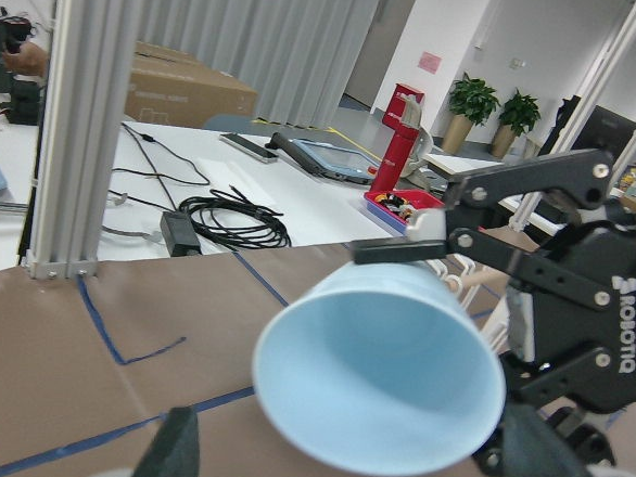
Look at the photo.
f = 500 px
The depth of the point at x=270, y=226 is 100.4cm.
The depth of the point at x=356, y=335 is 23.6cm.
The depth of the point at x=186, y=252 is 81.5cm.
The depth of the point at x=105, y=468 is 39.3cm.
